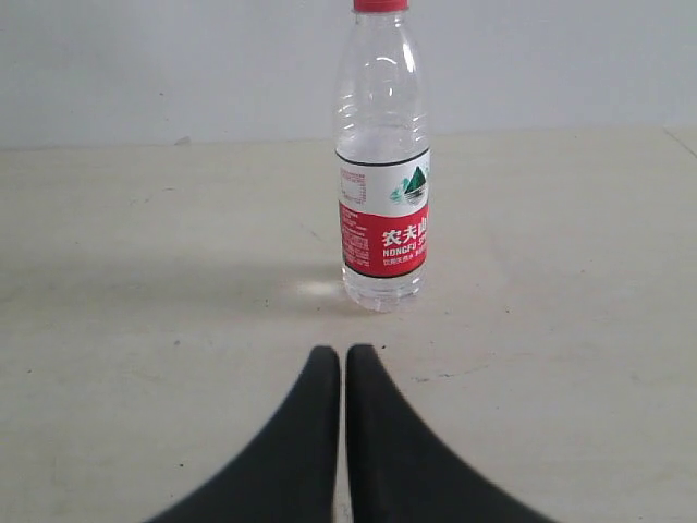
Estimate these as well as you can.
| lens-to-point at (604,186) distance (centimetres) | 55 |
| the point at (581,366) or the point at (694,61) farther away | point at (694,61) |
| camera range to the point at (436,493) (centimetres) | 6 |
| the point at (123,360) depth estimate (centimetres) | 38 |
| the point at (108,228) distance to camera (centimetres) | 53 |
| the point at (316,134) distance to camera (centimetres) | 68 |
